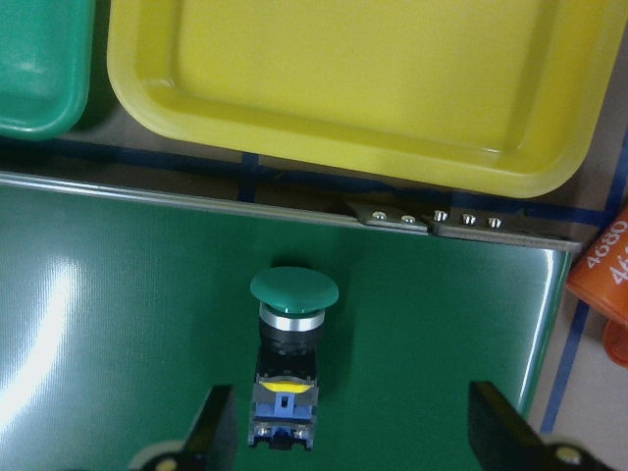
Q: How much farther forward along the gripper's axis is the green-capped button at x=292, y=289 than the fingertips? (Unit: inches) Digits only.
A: 1.9
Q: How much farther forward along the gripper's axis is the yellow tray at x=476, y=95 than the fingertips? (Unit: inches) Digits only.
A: 5.0
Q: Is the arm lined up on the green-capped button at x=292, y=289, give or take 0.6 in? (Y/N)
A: N
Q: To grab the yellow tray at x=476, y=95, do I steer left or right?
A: right
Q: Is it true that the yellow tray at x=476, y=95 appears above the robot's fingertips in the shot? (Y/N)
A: Y
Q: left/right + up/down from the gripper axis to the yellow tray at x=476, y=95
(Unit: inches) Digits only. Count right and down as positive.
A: [3.3, -5.0]
